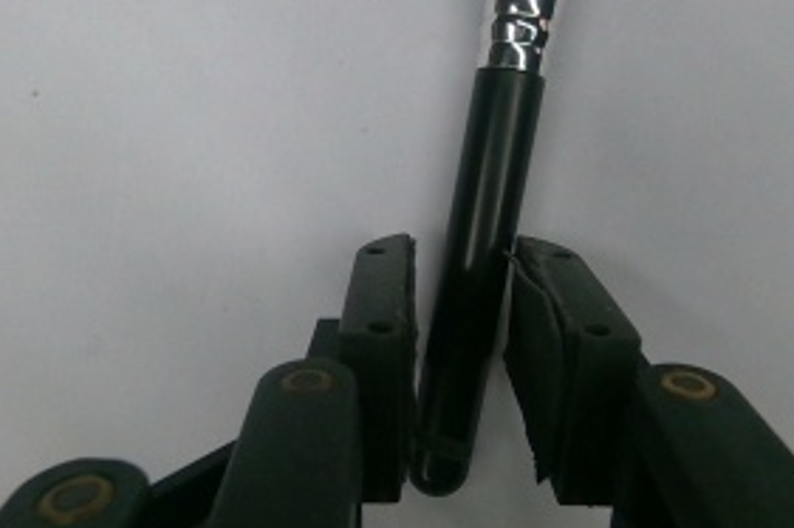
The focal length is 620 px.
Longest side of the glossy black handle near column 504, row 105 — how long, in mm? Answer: about 63 mm
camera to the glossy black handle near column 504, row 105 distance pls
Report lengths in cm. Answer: about 9 cm
